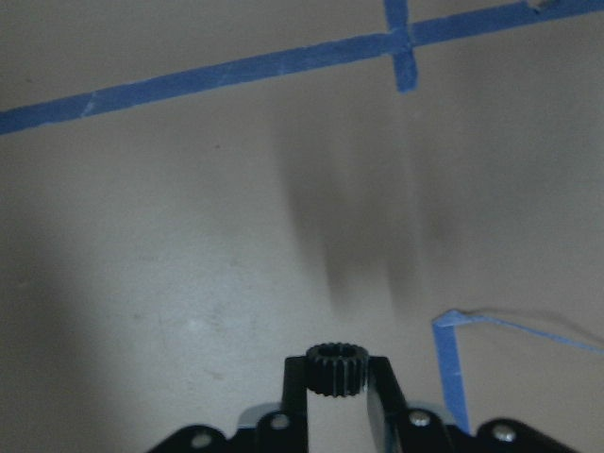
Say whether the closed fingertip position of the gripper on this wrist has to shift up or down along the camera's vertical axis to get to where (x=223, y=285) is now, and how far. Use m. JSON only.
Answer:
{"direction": "up", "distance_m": 0.030}

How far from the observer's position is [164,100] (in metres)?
0.194

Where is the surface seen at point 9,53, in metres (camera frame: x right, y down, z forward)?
(-0.131, -0.077, 0.193)

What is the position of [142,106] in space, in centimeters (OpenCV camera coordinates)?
(-7.2, -5.3, 19.5)

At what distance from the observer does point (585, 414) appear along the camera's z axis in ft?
0.683

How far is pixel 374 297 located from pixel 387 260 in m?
0.019

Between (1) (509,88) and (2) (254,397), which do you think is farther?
(2) (254,397)

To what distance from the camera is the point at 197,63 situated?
19.1cm

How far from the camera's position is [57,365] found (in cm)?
21.3

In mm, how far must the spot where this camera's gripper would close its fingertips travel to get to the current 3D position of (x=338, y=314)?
48

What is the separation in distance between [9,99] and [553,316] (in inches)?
10.48

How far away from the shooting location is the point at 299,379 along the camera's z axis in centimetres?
14.0

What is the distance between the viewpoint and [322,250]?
0.201 m

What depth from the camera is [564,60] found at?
0.614ft

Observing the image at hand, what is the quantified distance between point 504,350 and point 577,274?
0.157ft

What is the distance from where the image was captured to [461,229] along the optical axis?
19.8cm

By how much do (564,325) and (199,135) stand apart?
0.188 metres

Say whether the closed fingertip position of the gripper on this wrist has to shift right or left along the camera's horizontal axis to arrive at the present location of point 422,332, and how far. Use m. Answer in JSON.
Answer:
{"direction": "right", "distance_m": 0.043}

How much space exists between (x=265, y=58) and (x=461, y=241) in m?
0.119

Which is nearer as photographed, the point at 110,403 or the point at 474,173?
the point at 474,173

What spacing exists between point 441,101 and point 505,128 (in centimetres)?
3.1

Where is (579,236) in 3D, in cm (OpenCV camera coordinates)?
(12.4, 0.4, 19.7)

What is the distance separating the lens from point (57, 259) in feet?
0.674

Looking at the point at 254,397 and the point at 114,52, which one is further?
the point at 254,397

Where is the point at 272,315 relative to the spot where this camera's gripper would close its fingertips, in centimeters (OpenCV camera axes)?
(-2.7, -1.6, 4.6)
